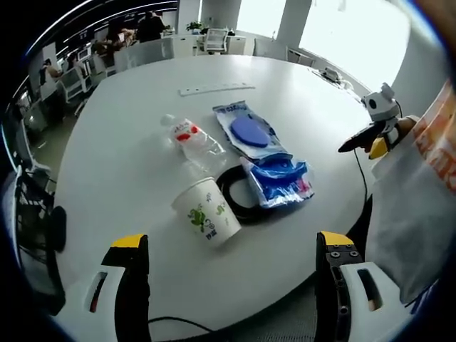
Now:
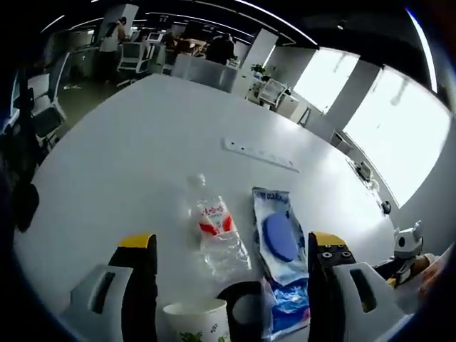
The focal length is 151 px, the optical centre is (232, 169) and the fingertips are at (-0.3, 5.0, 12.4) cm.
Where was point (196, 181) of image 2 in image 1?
[167, 120]
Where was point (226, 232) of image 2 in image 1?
[195, 133]
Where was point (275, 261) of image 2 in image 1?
[250, 148]
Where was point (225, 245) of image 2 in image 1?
[202, 145]
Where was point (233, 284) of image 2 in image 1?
[222, 173]
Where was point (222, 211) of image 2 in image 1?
[189, 124]
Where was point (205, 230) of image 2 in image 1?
[181, 139]
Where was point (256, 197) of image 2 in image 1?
[217, 113]
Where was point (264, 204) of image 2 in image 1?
[226, 115]
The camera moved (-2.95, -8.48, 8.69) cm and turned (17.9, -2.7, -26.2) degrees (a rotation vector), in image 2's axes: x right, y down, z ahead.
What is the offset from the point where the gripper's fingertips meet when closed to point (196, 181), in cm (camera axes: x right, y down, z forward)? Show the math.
In image 1: (167, 120)
Lens distortion: too large to triangulate
Estimated depth ≈ 24.5 cm
Right of the camera = (x - centre x) * depth / focal length = (196 - 232) * 24.5 / 151 = -5.8 cm
Down from the camera = (y - centre y) * depth / focal length = (181 - 169) * 24.5 / 151 = 1.9 cm
From the fingertips = (right, down, depth) - fingertips = (-5.8, 1.9, 24.5) - (-0.3, 5.0, 12.4) = (-5.5, -3.1, 12.1) cm
Between the fingers? no
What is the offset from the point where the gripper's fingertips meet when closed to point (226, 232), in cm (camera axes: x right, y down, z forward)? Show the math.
In image 1: (195, 133)
Lens distortion: too large to triangulate
Estimated depth ≈ 18.4 cm
Right of the camera ≈ -0.7 cm
Down from the camera ≈ 8.2 cm
From the fingertips = (right, down, depth) - fingertips = (-0.7, 8.2, 18.4) - (-0.3, 5.0, 12.4) = (-0.4, 3.2, 6.0) cm
Between the fingers? no
